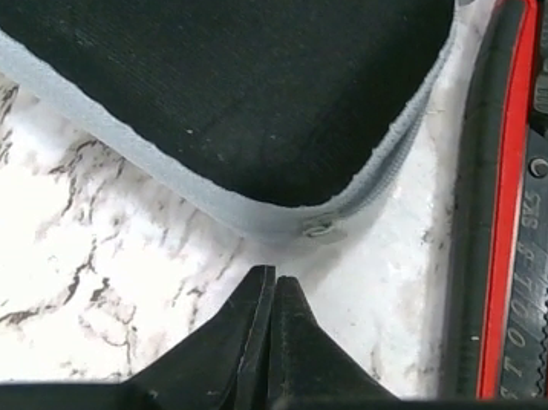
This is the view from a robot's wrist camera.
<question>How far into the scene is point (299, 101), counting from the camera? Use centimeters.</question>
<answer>Around 11.0 cm</answer>
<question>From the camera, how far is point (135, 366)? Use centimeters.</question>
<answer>Around 14.9 cm</answer>
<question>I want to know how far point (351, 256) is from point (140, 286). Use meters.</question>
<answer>Around 0.055 m</answer>
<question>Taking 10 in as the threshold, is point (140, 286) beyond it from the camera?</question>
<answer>No</answer>
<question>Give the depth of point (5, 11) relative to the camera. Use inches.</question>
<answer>Around 4.5 in</answer>
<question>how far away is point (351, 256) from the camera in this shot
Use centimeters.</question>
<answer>Around 15.6 cm</answer>
